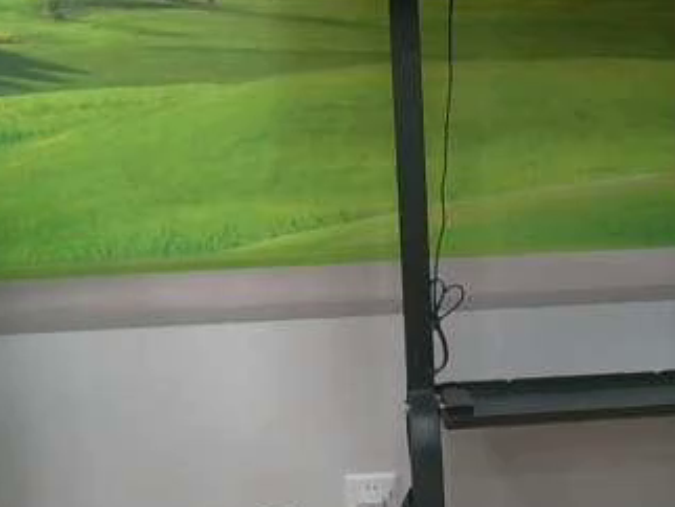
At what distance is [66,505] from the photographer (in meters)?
1.34

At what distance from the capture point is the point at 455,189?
1.27 meters

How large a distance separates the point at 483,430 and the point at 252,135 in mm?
584

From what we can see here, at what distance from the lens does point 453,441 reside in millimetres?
1272

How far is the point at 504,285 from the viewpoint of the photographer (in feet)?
4.17

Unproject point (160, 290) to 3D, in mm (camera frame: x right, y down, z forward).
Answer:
(-272, 60, 1323)

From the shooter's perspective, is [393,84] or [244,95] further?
[244,95]

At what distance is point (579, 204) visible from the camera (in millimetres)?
1256

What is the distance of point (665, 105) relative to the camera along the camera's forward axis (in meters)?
1.24

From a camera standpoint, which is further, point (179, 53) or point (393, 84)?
point (179, 53)

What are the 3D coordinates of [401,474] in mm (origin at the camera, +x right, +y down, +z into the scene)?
(102, 356, 1292)

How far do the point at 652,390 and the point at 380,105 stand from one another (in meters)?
0.59

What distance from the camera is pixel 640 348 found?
49.27 inches

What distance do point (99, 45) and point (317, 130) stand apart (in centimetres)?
34.9

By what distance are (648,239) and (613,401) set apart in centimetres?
34.7

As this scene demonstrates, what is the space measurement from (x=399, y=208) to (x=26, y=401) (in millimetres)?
676

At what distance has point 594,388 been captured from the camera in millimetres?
1103

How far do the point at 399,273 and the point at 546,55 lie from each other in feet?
1.32

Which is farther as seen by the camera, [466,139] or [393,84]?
[466,139]

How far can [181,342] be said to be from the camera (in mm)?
1322

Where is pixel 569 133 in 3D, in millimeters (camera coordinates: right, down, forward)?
(357, -187, 1255)
